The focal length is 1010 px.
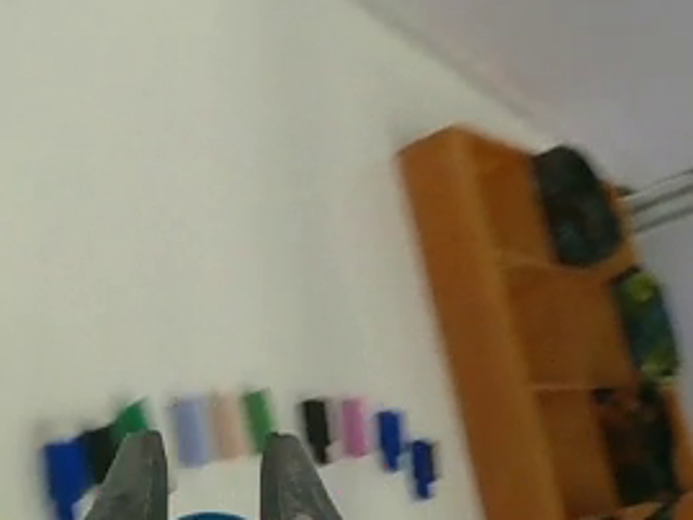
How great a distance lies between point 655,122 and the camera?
3.008ft

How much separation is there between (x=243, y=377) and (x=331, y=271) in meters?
0.110

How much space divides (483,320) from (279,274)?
0.154 m

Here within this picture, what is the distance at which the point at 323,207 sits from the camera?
1.928 ft

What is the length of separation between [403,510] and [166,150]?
0.767ft

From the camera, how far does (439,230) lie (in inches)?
25.58

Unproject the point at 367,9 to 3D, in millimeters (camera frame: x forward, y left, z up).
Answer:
(709, -12, 172)

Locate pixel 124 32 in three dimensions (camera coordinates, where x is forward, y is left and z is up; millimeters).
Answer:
(496, 110, 113)

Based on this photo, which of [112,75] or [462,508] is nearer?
[112,75]

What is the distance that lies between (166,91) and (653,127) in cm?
55.1

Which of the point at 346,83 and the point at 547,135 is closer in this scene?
the point at 346,83

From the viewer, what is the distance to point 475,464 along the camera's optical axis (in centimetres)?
62.1

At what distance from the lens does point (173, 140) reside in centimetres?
50.1

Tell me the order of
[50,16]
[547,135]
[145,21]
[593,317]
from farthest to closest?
[547,135]
[593,317]
[145,21]
[50,16]

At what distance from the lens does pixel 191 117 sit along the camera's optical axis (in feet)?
1.694

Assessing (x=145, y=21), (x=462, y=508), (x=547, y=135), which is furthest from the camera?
(x=547, y=135)

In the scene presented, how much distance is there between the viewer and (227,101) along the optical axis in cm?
54.6

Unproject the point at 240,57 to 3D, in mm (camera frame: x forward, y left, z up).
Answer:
(571, 60, 113)

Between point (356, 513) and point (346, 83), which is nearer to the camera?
point (356, 513)

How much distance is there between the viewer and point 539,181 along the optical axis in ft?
2.344

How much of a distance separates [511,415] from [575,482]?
0.090 meters

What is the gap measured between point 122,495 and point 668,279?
951mm

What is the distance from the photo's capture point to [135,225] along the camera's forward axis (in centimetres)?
45.8
